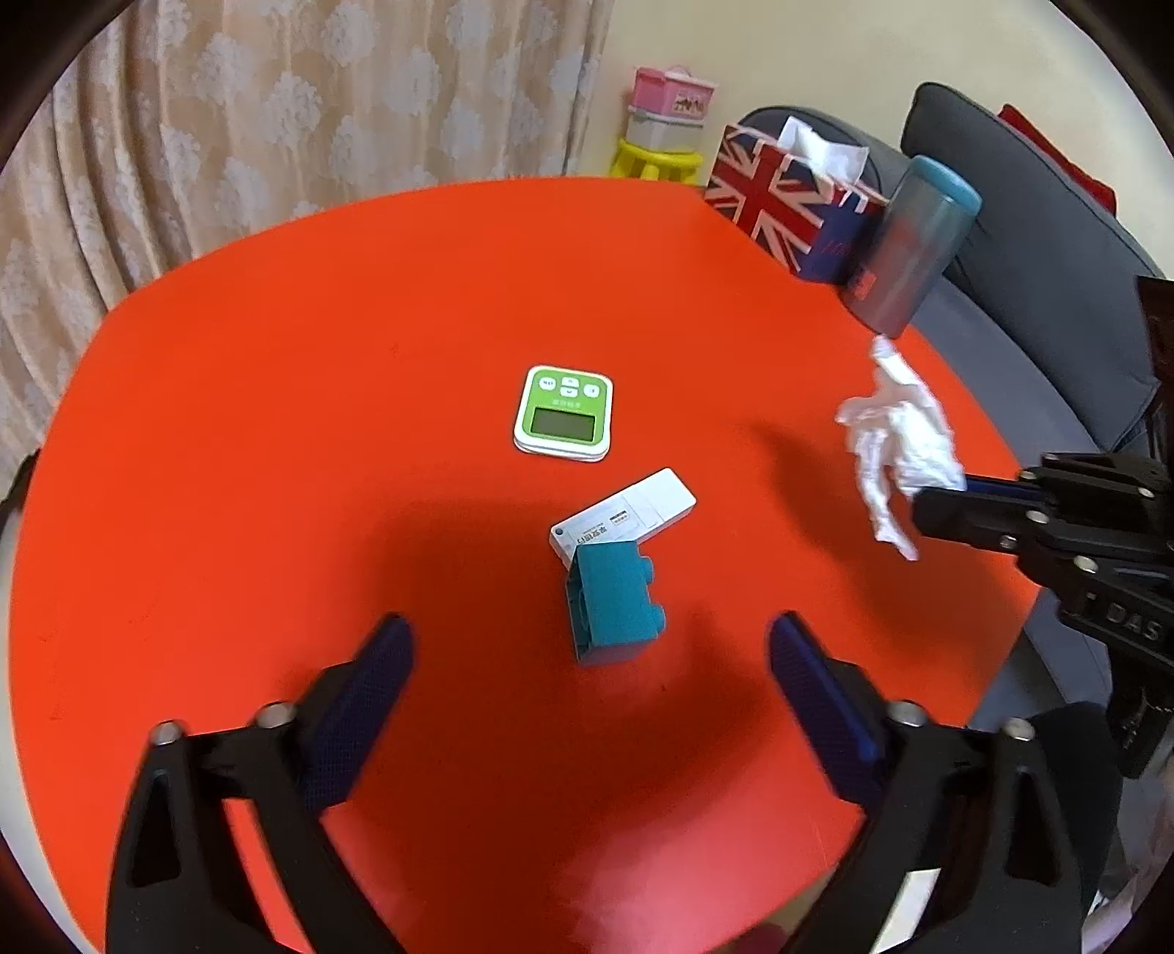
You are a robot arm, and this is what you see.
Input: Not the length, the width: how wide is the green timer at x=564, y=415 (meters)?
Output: 0.039
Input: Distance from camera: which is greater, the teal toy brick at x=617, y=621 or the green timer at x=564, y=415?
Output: green timer
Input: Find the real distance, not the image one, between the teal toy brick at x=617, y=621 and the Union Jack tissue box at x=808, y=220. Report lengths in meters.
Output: 0.350
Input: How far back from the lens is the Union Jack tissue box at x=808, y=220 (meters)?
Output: 0.286
